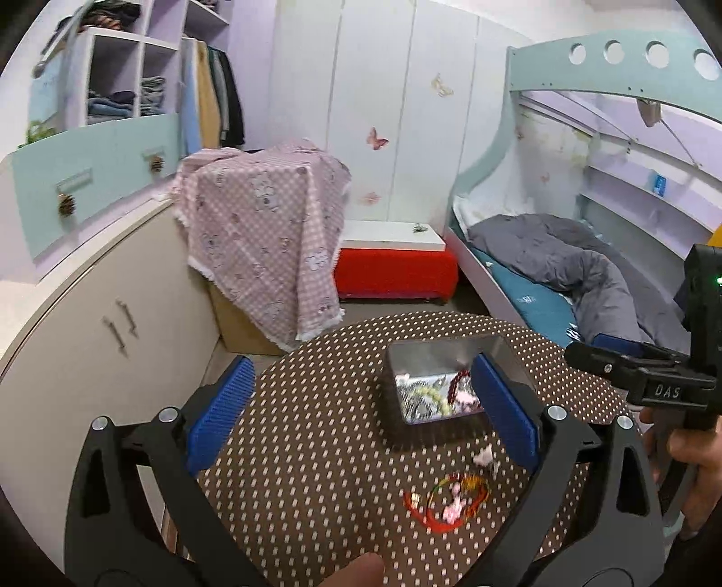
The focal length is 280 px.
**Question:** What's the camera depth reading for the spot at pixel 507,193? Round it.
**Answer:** 1.6 m

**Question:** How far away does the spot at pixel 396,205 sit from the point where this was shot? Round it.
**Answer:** 1.6 m

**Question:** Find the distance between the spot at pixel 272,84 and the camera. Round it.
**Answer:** 1.2 m

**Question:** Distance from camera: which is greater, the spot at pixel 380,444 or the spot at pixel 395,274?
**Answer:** The spot at pixel 395,274

